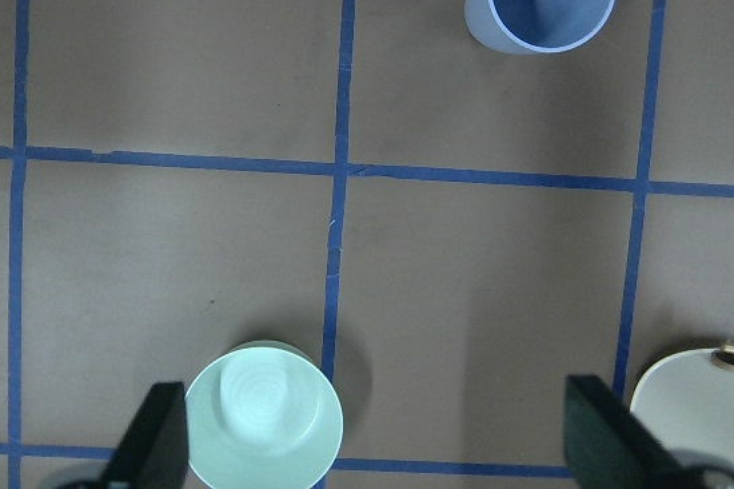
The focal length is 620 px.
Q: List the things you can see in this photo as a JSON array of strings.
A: ["mint-green bowl", "light blue cup", "round white object with a small knob-like part", "blue tape lines", "grey-brown surface", "dark gripper fingers"]
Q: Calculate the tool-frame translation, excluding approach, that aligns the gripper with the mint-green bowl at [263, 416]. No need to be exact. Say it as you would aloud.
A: Left: sixty-four millimetres, down: one hundred sixty-nine millimetres.
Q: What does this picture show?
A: A robot gripper's view of a grey-brown surface marked with a blue tape grid, with a mint-green bowl, a light blue cup and a round white object on it.
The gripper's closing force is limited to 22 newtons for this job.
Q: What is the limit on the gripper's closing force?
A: The closing force is limited to 22 newtons.
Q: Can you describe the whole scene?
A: The camera looks down on a grey-brown surface divided into a grid by strips of blue tape. A mint-green bowl sits at the lower left, a light blue cup is cut off by the top edge, and a round white object is partly in view at the lower right. Two dark, blurry gripper fingers show near the bottom, and the middle of the surface is clear.
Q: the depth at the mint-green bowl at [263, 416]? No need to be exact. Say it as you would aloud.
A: Four hundred eighty-eight millimetres.
